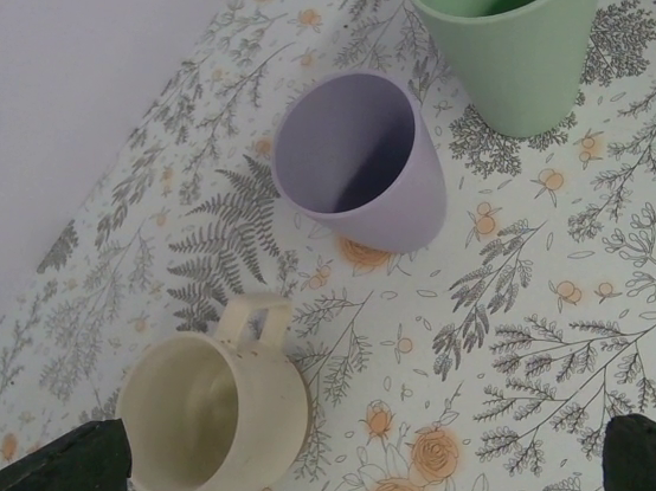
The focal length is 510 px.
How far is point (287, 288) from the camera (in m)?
0.36
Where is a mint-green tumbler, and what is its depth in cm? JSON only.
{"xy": [508, 25], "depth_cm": 20.5}
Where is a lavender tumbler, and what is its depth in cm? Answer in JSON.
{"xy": [355, 173], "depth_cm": 31.7}
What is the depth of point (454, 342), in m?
0.31
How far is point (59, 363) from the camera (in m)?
0.43
